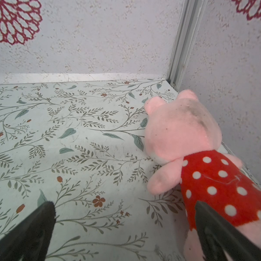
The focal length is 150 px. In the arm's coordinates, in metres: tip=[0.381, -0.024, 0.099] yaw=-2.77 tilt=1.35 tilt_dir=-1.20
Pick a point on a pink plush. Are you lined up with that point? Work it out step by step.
Pink plush: at (178, 133)
Spot straight below the gripper: (121, 249)
Error right in the picture ~ 0.066 m
Error up in the picture ~ 0.090 m
Picture right, in the arm's axes = (cos(yaw), sin(yaw)) = (cos(-2.77), sin(-2.77)) = (-0.932, -0.363)
Picture up, in the arm's axes = (-sin(yaw), cos(yaw)) = (0.363, -0.932)
Move = error right * picture right + error up * picture up = 0.066 * (-0.932, -0.363) + 0.090 * (0.363, -0.932) = (-0.029, -0.108) m
Goal = tip + move = (0.381, -0.024) + (-0.029, -0.108) = (0.352, -0.132) m
Distance to move = sqrt((-0.029)**2 + (-0.108)**2) = 0.112 m
Lined up (within 0.02 m)? 0.112 >= 0.02, so no
